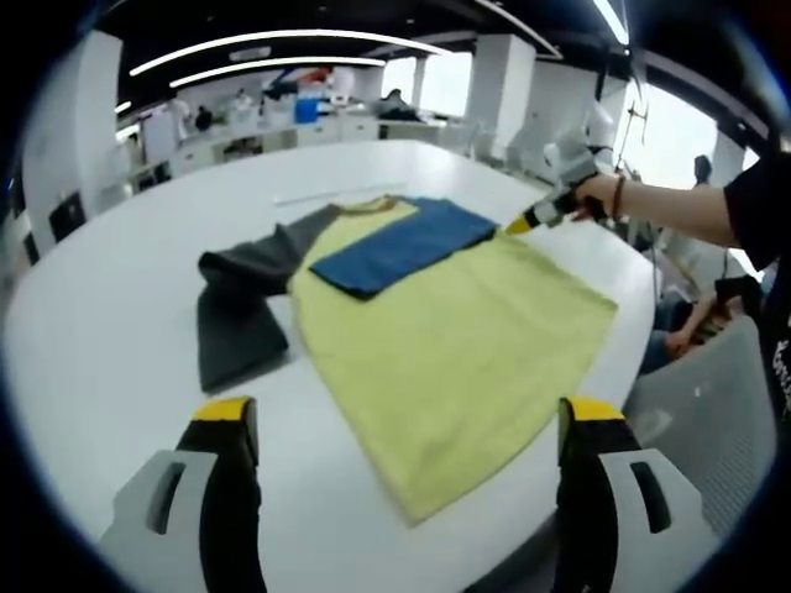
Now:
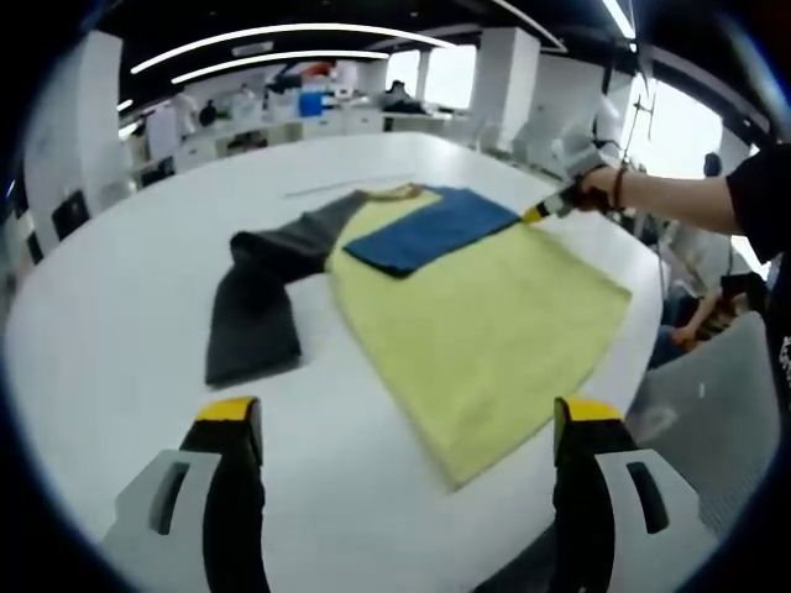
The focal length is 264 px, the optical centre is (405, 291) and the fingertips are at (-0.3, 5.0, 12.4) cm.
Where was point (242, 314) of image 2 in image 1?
[227, 324]
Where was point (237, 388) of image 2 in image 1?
[229, 392]
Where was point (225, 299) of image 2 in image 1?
[206, 314]
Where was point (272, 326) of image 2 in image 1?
[259, 331]
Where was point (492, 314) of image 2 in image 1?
[467, 330]
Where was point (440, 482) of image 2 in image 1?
[399, 518]
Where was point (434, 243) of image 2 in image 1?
[405, 260]
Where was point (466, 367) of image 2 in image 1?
[431, 395]
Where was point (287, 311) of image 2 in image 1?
[270, 318]
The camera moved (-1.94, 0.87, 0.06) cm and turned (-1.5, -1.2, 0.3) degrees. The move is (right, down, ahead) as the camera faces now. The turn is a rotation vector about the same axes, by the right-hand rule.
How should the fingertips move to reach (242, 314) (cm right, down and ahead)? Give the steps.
In image 1: (227, 324)
Lens distortion: too large to triangulate
Depth by eye ≈ 20.9 cm
Right of the camera ≈ -15.0 cm
Down from the camera ≈ 2.1 cm
From the fingertips = (right, down, depth) - fingertips = (-15.0, 2.1, 20.9) - (-0.3, 5.0, 12.4) = (-14.7, -2.9, 8.5) cm
Would the fingertips close on that exact spot? no
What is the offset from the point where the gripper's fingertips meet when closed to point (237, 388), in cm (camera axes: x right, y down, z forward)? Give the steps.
In image 1: (229, 392)
Lens distortion: too large to triangulate
Depth by eye ≈ 16.3 cm
Right of the camera ≈ -13.0 cm
Down from the camera ≈ 7.5 cm
From the fingertips = (right, down, depth) - fingertips = (-13.0, 7.5, 16.3) - (-0.3, 5.0, 12.4) = (-12.7, 2.5, 3.9) cm
Would the fingertips close on that exact spot? no
